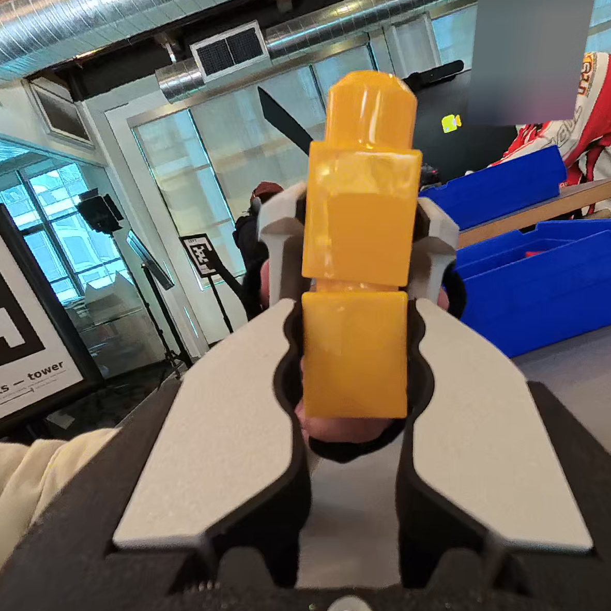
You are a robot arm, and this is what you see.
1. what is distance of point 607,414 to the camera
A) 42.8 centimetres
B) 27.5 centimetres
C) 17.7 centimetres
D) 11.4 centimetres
B)
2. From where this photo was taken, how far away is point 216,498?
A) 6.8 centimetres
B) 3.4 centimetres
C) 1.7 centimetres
A)
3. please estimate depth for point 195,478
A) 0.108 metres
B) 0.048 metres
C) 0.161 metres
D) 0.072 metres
D)
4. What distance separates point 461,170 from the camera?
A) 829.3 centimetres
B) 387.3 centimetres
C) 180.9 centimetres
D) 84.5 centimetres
B)
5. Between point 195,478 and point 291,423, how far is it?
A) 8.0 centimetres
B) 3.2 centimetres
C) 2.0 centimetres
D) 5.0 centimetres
C)
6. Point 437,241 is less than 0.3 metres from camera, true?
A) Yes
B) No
A)
